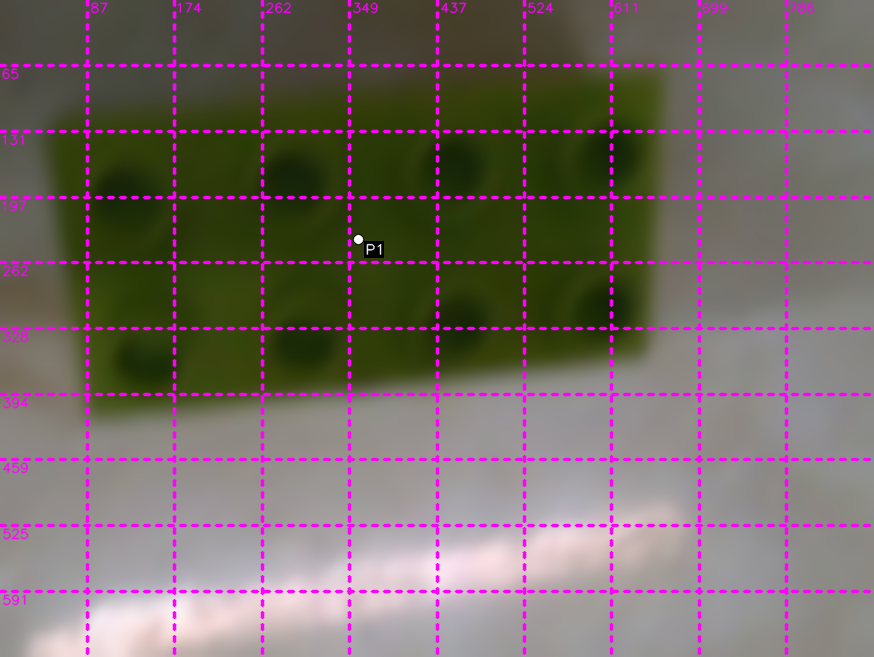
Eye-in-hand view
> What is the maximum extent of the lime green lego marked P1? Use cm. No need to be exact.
6 cm
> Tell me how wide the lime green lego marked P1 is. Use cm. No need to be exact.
3 cm
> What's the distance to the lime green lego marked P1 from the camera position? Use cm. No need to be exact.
10 cm
